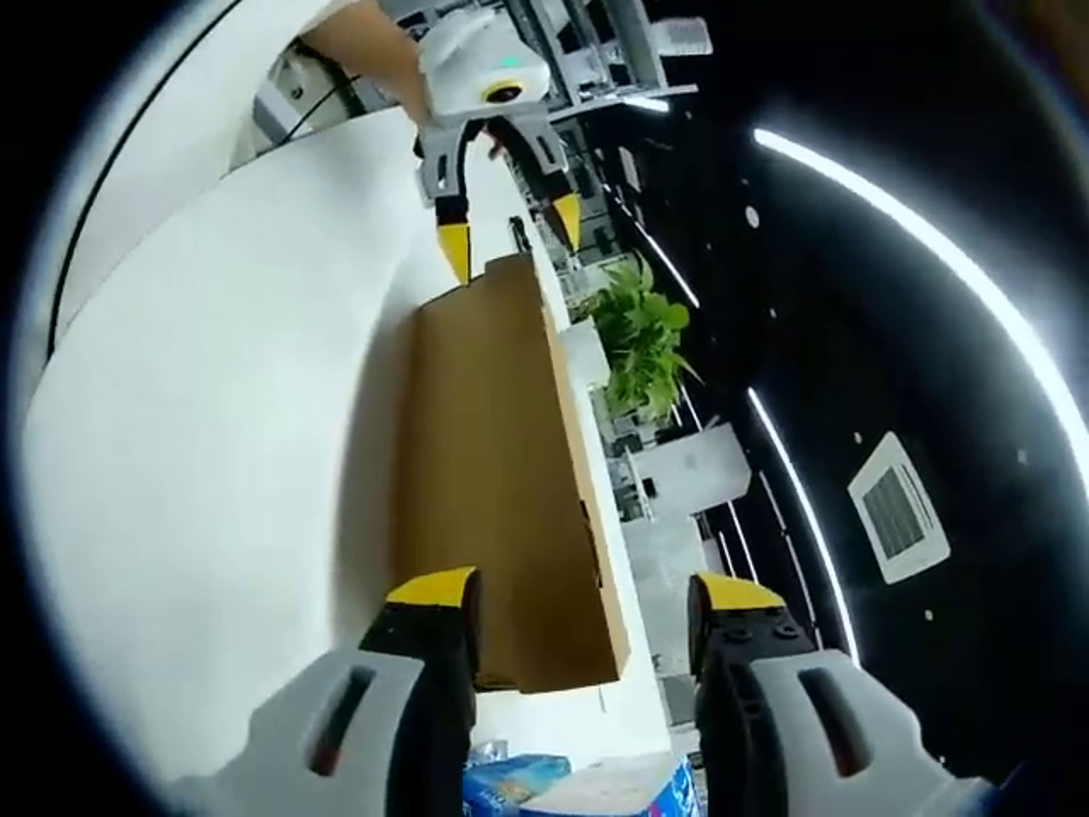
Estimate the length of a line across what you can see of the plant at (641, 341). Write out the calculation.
Real size ≈ 37.3 cm
Endpoints: (614, 266), (667, 410)
Size in the image = √((667 - 614)² + (410 - 266)²) = 153 px
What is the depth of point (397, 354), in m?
0.24
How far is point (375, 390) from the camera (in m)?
0.20
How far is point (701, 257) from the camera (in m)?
4.29
